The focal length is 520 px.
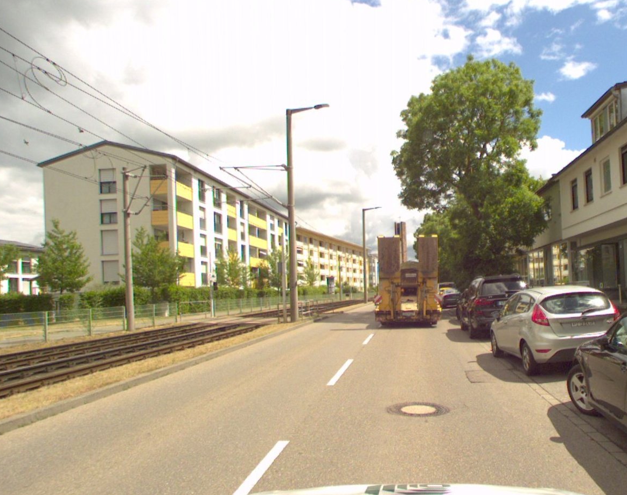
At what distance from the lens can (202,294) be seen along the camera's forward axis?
46.6m

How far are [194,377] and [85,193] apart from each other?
45912mm

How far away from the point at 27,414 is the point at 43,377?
5.99 metres

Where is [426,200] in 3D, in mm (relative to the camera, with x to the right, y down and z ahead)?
(6995, -2793, 30960)

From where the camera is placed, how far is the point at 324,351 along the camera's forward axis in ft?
42.2

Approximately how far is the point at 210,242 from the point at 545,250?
36696 millimetres

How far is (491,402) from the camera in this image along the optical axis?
644 centimetres

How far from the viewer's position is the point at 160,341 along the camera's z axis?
1849cm

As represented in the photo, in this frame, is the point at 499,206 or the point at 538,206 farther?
the point at 499,206

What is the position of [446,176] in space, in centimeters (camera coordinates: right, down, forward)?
(672, -347, 2533)

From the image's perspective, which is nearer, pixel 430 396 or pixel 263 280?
pixel 430 396

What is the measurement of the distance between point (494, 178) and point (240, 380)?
64.5 feet

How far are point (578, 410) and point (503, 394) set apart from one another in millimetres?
1282

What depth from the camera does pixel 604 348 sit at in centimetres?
478

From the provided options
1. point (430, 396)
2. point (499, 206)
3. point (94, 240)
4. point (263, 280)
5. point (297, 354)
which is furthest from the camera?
point (263, 280)

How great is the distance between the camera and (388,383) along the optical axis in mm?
8114

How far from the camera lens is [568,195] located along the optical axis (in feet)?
76.0

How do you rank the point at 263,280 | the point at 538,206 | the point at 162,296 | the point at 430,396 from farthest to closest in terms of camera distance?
the point at 263,280 → the point at 162,296 → the point at 538,206 → the point at 430,396

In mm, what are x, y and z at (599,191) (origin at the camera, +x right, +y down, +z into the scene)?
(11386, -2210, 19251)

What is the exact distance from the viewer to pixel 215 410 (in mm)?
6862

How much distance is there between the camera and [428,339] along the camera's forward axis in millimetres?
14892

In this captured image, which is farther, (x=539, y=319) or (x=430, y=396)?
(x=539, y=319)

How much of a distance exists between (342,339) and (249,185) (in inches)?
420
